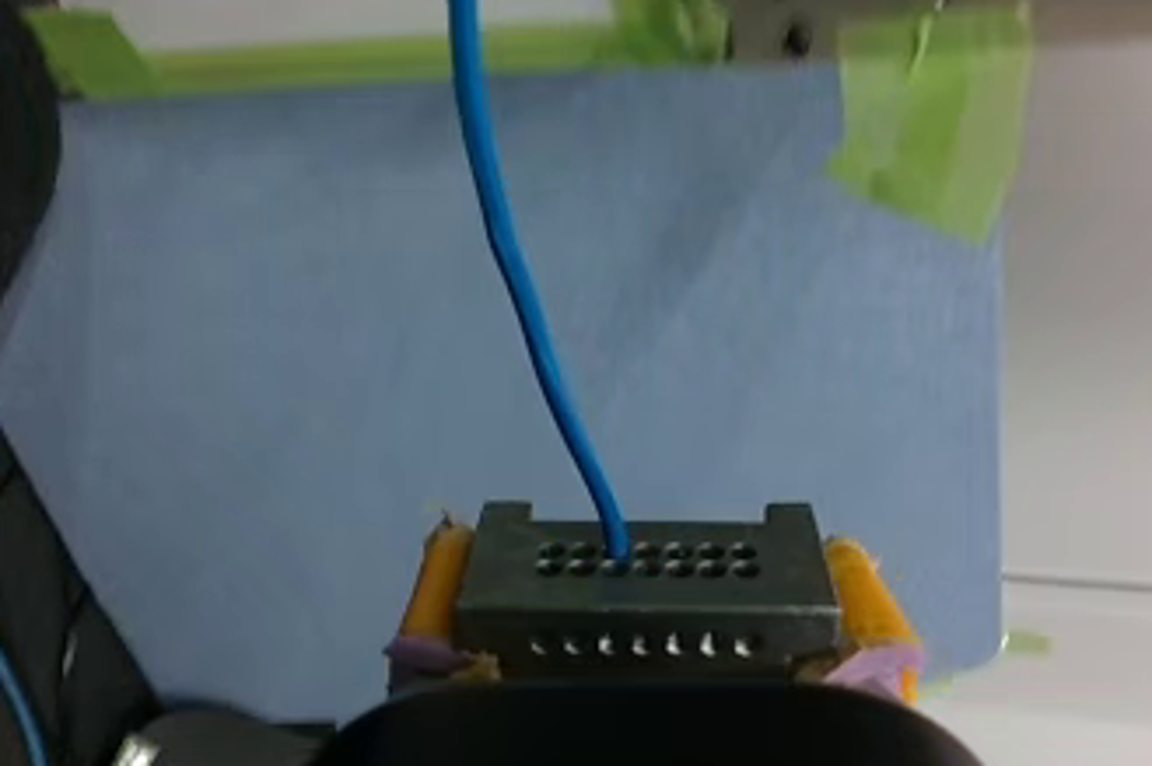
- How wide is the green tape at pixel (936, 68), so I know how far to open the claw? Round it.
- 3 in
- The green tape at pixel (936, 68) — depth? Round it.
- 16 in
